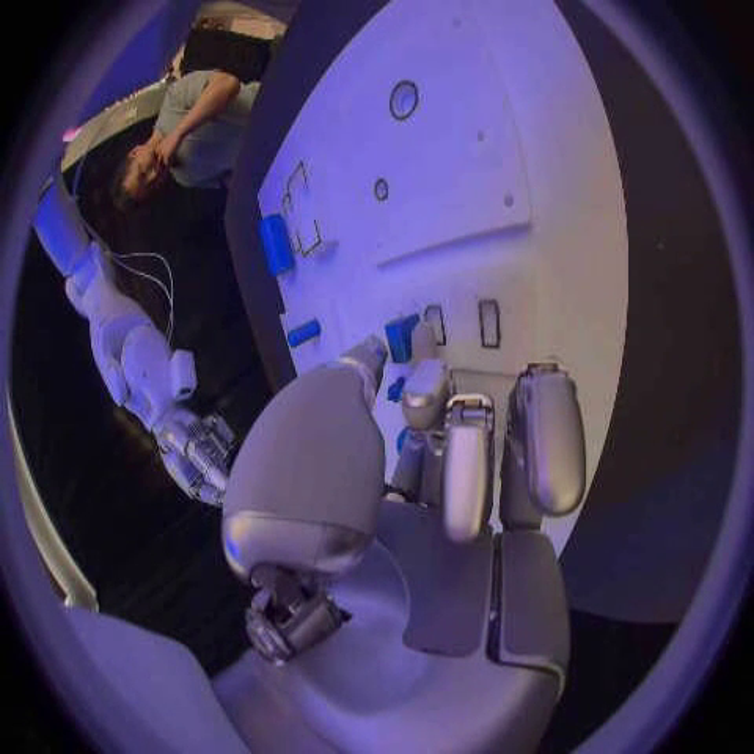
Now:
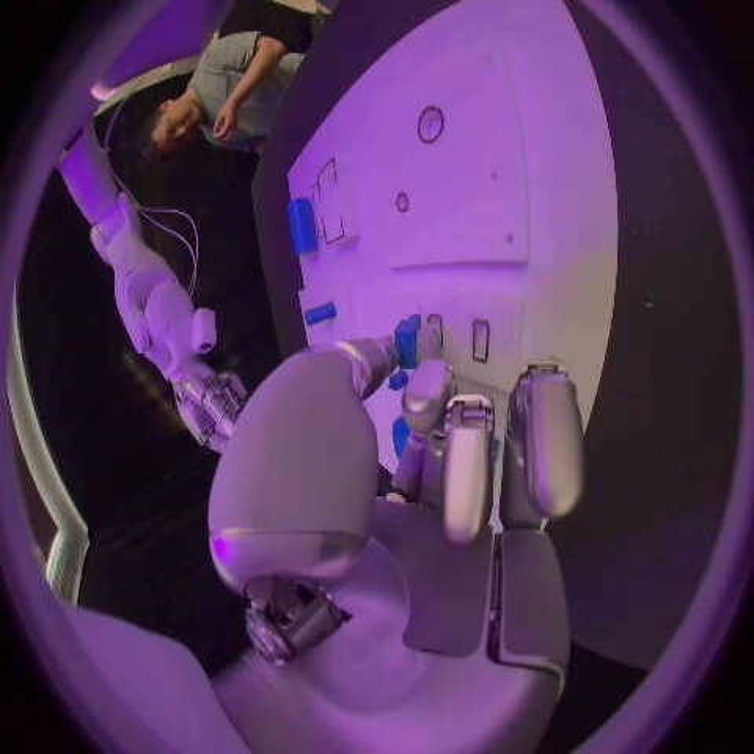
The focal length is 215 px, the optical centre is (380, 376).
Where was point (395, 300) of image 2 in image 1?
[384, 301]
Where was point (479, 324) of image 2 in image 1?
[486, 304]
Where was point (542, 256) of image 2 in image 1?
[546, 214]
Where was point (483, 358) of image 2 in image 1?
[493, 343]
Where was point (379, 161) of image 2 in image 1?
[351, 153]
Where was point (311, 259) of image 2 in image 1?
[290, 278]
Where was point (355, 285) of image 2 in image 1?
[339, 294]
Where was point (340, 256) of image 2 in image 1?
[319, 268]
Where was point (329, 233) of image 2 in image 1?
[304, 244]
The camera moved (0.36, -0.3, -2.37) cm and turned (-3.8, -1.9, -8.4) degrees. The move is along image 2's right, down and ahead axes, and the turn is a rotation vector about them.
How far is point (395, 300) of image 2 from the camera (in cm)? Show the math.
In image 1: (384, 301)
Lens distortion: too large to triangulate
Depth: about 18.1 cm
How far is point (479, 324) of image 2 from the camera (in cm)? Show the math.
In image 1: (486, 304)
Lens distortion: too large to triangulate
Depth: about 13.2 cm
